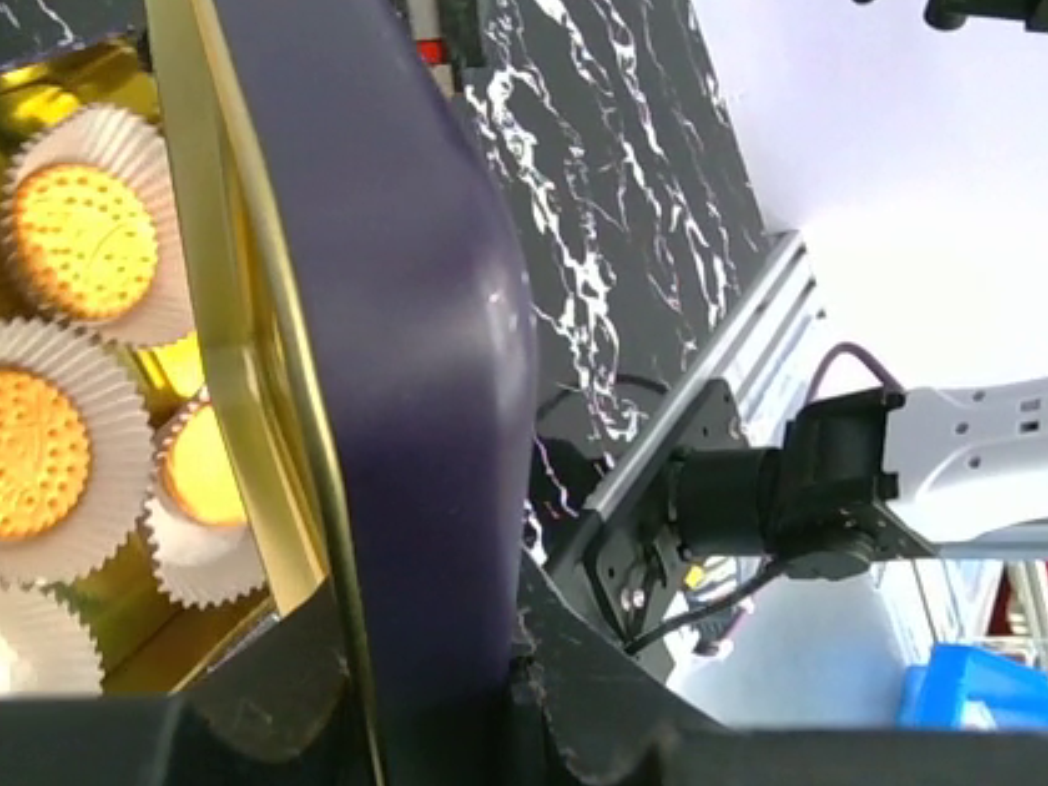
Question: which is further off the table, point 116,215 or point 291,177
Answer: point 291,177

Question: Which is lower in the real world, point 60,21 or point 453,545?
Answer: point 60,21

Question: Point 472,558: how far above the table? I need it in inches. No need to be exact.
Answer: 10 in

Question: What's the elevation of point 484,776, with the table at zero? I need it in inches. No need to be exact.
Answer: 9 in

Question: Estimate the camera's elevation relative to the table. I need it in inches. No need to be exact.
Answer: 12 in

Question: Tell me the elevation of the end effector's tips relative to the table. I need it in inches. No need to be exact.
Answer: 8 in

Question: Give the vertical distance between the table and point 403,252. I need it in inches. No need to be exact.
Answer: 10 in

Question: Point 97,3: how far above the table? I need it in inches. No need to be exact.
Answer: 0 in

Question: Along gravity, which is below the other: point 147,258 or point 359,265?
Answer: point 147,258

